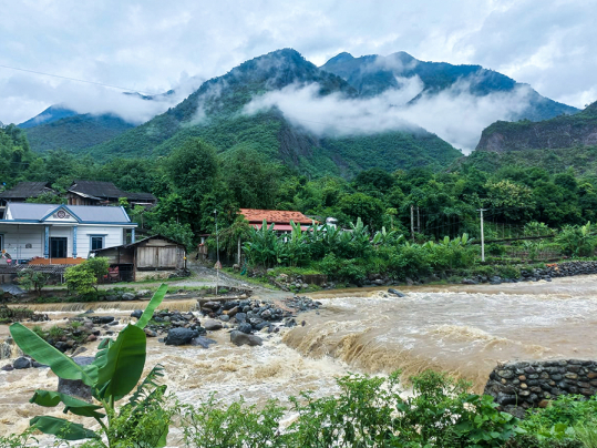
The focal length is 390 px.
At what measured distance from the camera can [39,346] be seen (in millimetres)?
3277

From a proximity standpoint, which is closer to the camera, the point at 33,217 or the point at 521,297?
the point at 521,297

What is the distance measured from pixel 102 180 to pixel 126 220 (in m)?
26.1

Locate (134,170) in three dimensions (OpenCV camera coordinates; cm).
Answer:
(-2085, -684, 4949)

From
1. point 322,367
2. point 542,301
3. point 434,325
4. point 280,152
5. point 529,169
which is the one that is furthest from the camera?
point 280,152

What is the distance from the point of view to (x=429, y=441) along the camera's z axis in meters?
3.18

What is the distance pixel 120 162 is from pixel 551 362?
53.5 metres

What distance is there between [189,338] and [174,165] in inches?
1086

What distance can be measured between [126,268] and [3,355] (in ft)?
35.9

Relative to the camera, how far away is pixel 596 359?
20.5 ft

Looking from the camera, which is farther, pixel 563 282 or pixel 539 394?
pixel 563 282

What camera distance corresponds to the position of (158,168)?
51.3 meters

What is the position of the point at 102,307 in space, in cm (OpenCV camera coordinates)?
(-859, 367, 1708)

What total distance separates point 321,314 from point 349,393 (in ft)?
40.0

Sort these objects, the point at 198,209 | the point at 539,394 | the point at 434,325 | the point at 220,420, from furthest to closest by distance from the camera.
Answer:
the point at 198,209 > the point at 434,325 > the point at 539,394 > the point at 220,420

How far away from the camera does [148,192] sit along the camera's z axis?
47768 mm

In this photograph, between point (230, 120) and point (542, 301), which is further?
point (230, 120)

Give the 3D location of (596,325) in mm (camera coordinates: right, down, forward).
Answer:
(9096, 3092, 11646)

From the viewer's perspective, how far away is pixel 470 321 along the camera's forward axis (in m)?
13.2

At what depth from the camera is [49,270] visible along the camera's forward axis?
1882 centimetres

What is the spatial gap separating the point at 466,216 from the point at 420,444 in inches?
1658

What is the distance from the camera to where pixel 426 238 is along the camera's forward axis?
37927 mm

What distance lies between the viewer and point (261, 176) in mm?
39501
